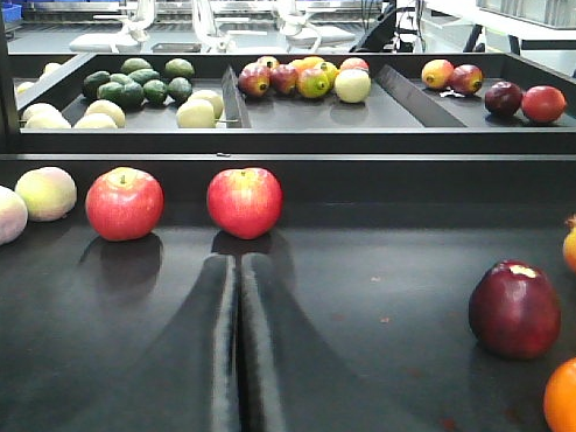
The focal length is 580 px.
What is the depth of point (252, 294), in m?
0.098
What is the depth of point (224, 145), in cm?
94.1
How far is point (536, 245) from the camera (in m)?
0.734
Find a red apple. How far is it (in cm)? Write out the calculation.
Pixel: (245, 197)
Edges: (206, 203), (281, 203)
Apparent size = 281 - 206 = 75 px
Real size: about 9.6 cm
Depth = focal length * real size / apparent size = 580 * 9.6 / 75 = 74.2 cm
